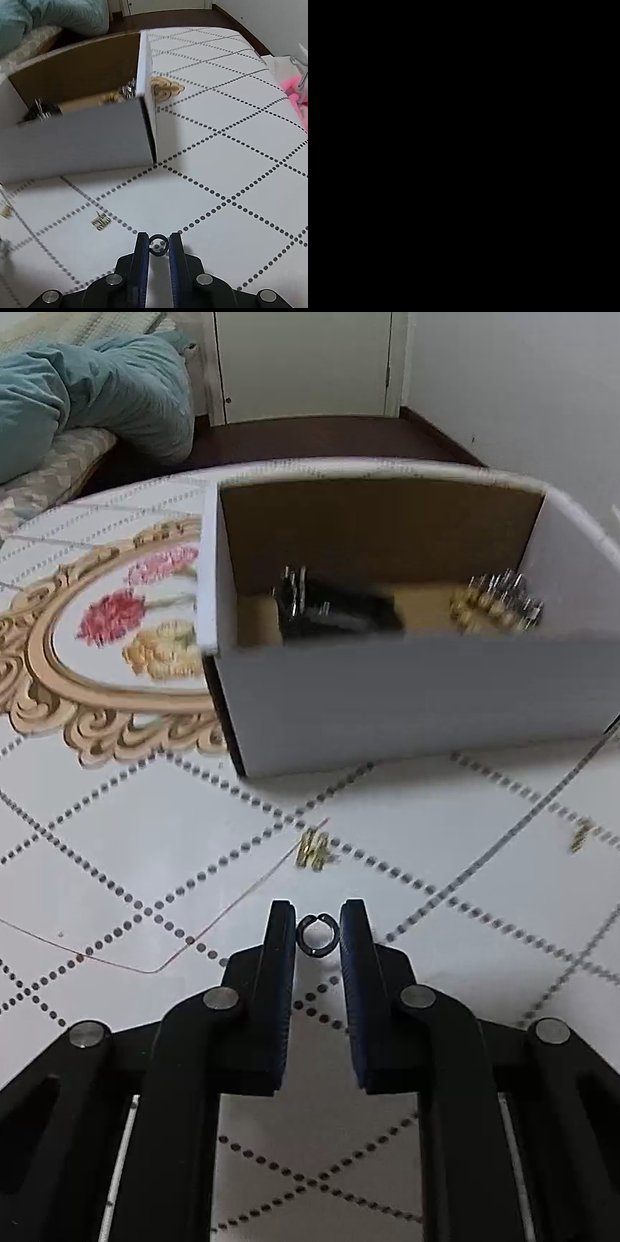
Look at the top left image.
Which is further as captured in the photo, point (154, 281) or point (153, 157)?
point (153, 157)

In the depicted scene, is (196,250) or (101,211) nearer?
(196,250)

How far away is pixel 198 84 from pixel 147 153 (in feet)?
0.40

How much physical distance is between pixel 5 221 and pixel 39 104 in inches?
5.68

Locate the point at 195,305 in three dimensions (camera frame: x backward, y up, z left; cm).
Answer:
(-5.6, -5.1, -1.4)

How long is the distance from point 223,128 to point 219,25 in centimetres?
174.6

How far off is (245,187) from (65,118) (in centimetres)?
13.9

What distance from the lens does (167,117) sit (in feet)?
0.67

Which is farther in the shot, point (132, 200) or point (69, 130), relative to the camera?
point (132, 200)

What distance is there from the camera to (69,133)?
0.14 metres

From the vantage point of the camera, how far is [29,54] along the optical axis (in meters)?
0.56

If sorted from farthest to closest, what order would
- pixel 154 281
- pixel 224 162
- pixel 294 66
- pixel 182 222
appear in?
pixel 294 66, pixel 224 162, pixel 182 222, pixel 154 281

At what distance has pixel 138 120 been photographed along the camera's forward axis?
0.428ft

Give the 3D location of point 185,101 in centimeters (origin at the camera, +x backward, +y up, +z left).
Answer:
(-21.5, 5.6, -3.3)

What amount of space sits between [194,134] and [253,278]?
130 millimetres

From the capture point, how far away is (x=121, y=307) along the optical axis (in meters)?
0.06

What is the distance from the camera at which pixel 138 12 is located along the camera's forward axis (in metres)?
1.86

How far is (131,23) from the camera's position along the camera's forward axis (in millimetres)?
1665

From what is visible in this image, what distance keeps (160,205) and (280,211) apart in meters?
0.10

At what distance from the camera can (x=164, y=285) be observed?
0.381 ft

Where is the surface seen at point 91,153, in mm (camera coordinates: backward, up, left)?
(-156, 1, 48)

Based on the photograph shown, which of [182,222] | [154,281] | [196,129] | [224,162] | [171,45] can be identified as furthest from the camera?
[171,45]

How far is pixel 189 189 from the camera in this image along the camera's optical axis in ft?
0.51
